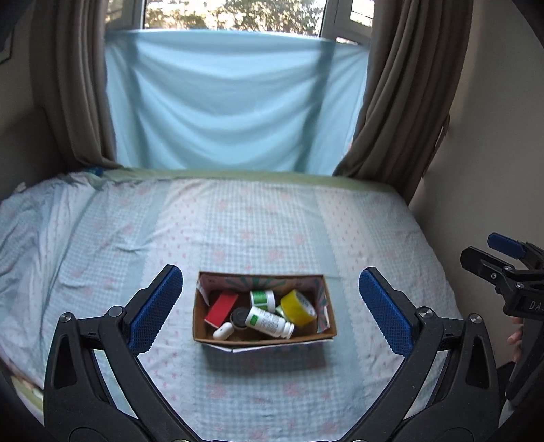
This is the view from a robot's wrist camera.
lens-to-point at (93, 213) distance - 62.8 cm
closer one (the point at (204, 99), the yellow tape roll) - the yellow tape roll
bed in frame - yes
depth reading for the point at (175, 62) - 66.8 cm
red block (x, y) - (222, 308)
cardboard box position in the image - (326, 335)
